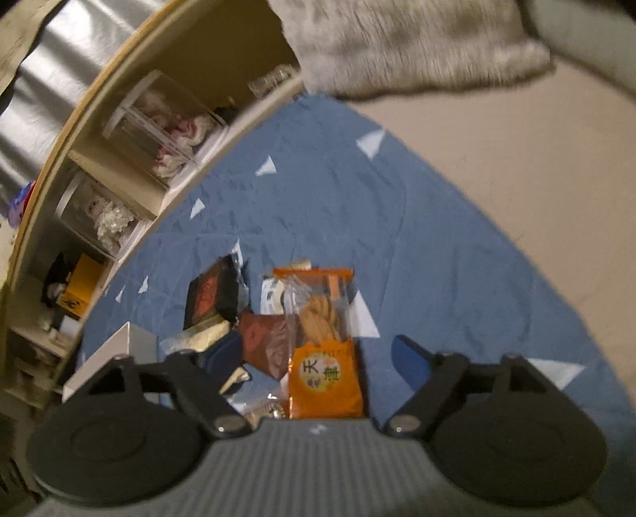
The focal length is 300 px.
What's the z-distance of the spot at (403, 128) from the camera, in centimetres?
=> 31.6
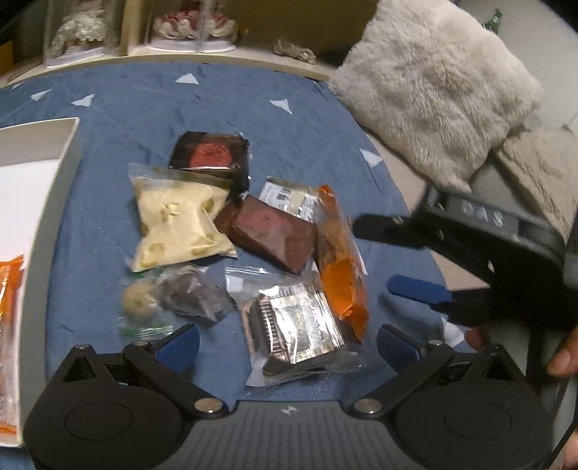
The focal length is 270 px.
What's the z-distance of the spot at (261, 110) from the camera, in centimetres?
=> 32.8
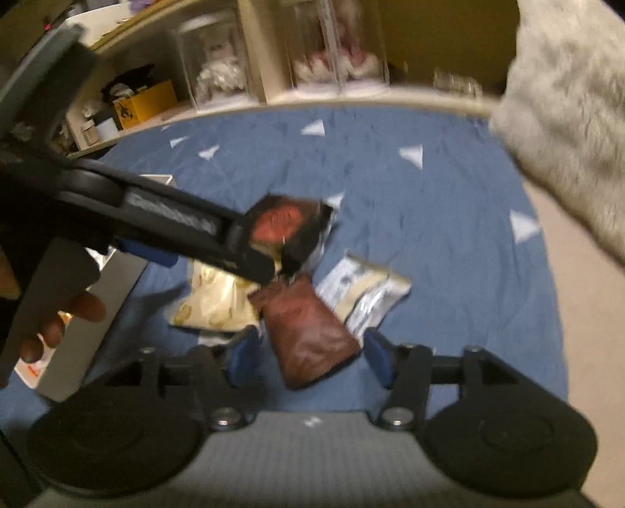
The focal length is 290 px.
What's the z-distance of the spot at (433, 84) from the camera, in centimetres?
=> 47.8
